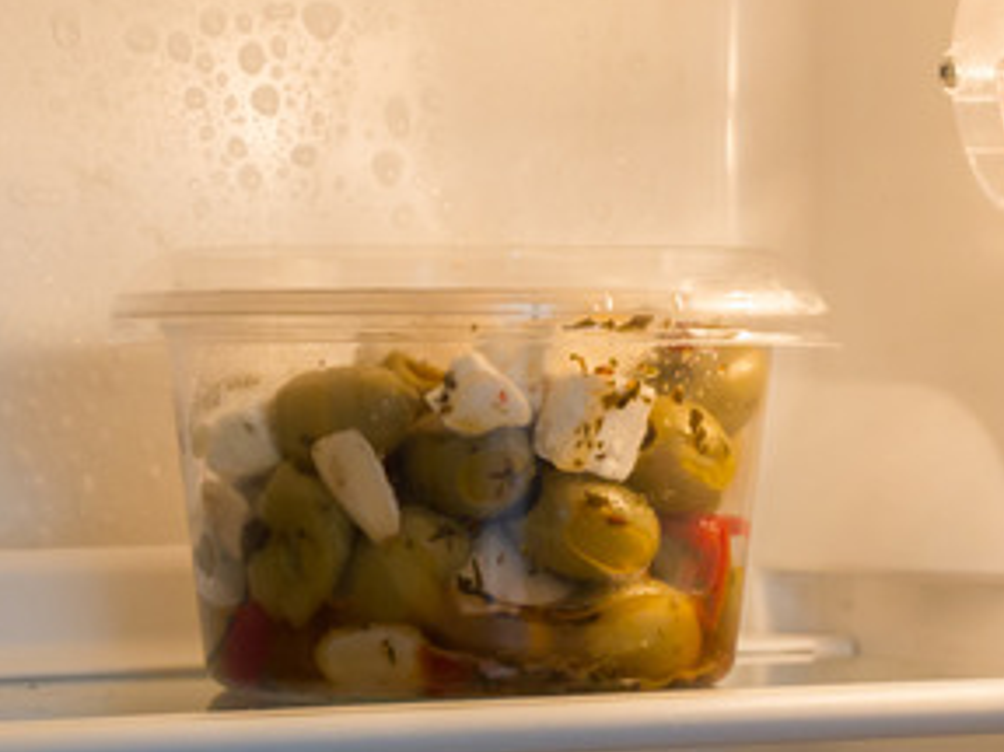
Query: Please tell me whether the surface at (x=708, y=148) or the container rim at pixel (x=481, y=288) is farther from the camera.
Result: The surface at (x=708, y=148).
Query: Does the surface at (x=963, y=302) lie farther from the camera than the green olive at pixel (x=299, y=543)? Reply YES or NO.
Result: YES.
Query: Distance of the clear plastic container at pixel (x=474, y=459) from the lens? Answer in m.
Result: 0.65 m.
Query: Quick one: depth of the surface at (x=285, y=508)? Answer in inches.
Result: 26 in.
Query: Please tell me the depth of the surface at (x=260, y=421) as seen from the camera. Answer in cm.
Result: 66 cm.
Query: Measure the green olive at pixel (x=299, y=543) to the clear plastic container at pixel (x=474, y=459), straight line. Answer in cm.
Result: 3 cm.
